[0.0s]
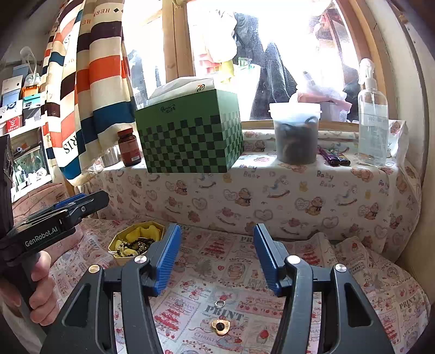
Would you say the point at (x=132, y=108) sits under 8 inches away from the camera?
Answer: Nope.
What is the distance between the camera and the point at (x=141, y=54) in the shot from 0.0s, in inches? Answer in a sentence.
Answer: That's 24.4 inches.
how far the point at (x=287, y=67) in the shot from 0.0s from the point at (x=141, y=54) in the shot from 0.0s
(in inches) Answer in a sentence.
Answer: It's about 29.3 inches.
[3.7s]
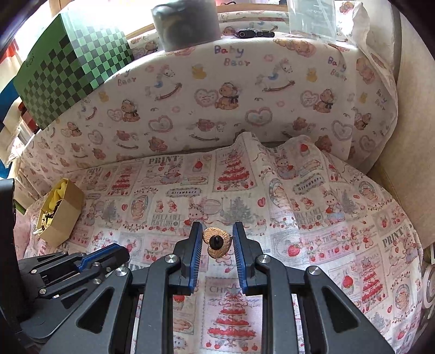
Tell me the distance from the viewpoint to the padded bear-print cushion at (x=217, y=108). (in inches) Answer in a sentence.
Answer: The depth is 7.7 inches.
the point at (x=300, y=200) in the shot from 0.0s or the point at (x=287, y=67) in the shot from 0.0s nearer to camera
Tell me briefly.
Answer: the point at (x=300, y=200) in the shot from 0.0s
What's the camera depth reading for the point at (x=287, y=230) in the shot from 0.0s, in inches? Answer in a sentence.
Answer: The point at (x=287, y=230) in the shot from 0.0s sits about 11.7 inches away.
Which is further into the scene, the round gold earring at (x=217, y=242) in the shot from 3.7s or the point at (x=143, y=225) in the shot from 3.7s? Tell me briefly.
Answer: Farther: the point at (x=143, y=225) in the shot from 3.7s
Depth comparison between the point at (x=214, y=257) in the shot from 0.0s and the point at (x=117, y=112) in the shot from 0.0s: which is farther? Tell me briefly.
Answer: the point at (x=117, y=112) in the shot from 0.0s
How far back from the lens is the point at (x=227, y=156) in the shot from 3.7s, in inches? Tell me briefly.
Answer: Approximately 8.8 inches.
